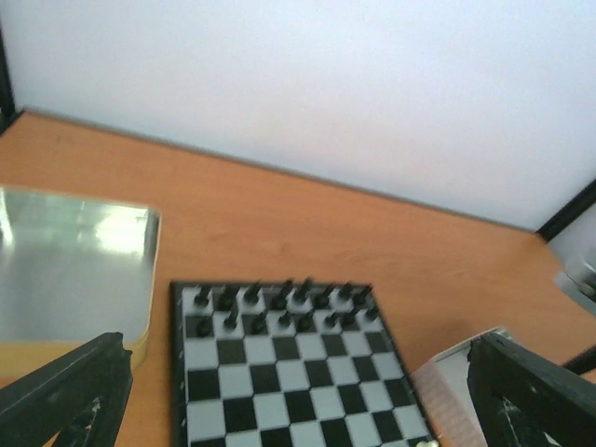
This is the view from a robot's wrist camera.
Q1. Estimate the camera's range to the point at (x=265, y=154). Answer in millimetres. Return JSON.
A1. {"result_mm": 708}

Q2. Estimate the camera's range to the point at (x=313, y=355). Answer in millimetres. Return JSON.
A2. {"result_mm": 417}

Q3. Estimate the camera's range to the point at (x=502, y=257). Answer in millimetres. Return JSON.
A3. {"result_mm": 752}

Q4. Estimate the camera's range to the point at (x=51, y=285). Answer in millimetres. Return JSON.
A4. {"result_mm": 388}

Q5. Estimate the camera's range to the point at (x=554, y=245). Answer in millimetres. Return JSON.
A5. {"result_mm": 925}

